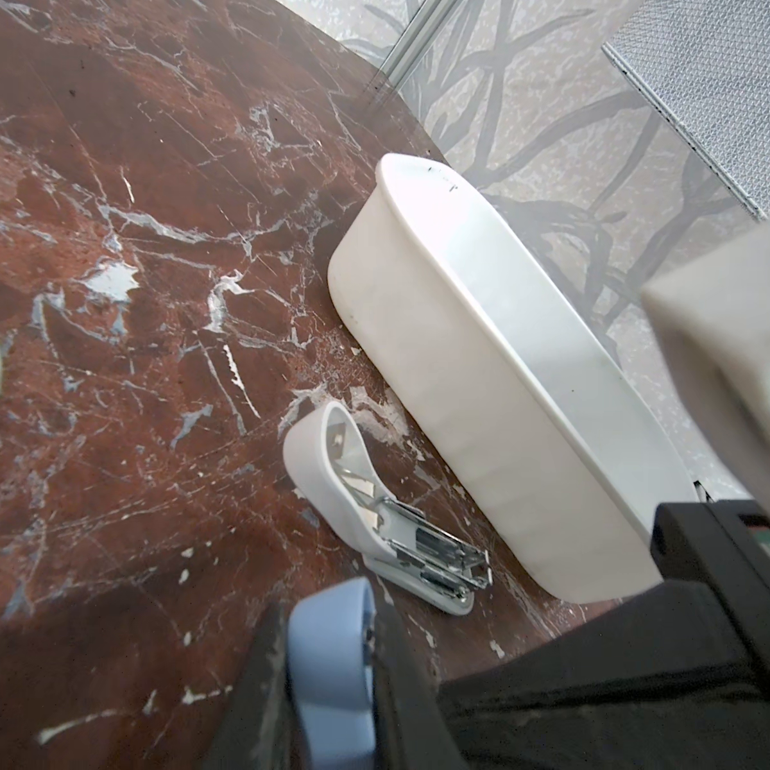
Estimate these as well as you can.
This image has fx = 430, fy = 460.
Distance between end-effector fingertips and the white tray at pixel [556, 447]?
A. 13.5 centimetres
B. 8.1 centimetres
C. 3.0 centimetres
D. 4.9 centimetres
A
